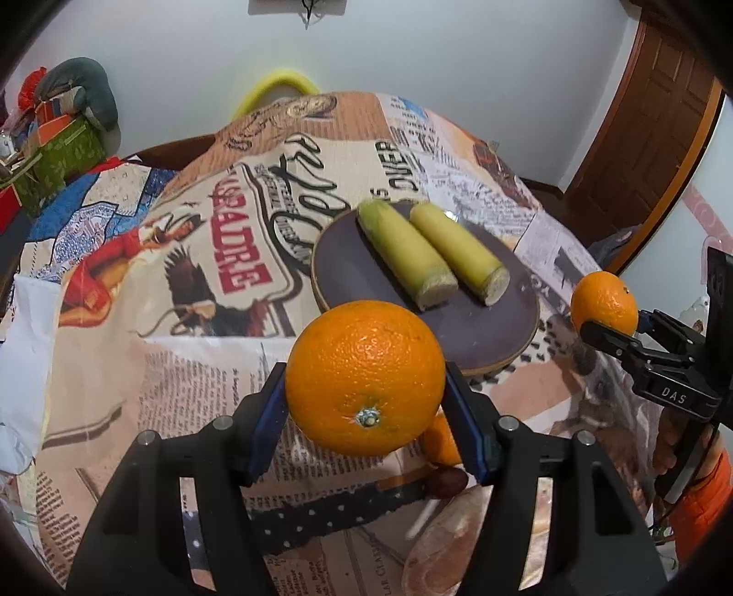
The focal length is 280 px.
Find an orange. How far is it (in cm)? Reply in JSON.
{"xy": [365, 377], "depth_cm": 8.7}
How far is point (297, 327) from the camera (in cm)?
17.9
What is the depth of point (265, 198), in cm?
26.2
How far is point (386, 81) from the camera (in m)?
1.08
